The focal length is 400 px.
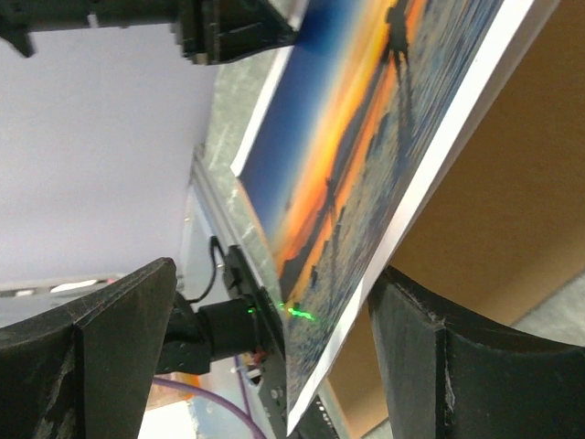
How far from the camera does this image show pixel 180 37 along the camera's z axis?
0.281 metres

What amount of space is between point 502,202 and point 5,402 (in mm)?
201

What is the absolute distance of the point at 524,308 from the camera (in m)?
0.188

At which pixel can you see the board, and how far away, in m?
(549, 183), 0.172 m

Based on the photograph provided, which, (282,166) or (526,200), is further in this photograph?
(282,166)

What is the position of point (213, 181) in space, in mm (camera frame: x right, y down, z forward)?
(-114, -55, 569)

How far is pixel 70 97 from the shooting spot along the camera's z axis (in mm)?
487

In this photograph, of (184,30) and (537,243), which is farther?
(184,30)

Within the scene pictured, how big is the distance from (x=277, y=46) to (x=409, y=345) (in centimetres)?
29.9

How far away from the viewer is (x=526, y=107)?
0.178 meters

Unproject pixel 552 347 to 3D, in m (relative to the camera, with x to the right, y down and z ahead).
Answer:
(0.043, 0.021, 0.066)

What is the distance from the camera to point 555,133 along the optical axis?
0.168 meters

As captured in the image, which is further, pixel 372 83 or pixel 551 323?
pixel 372 83

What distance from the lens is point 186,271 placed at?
74.3 centimetres

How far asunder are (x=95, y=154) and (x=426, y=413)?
1.902 ft

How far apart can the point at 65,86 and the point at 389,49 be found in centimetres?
41.8

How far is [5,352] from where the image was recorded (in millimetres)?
61

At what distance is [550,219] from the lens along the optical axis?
174 mm
